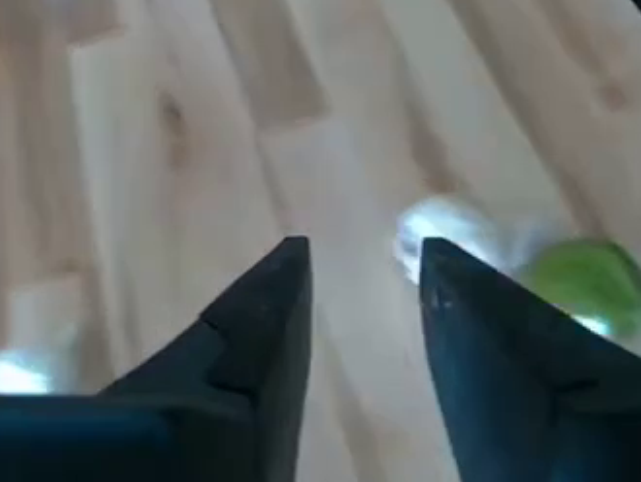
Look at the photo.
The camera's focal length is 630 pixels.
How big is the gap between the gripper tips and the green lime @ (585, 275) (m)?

About 0.159 meters

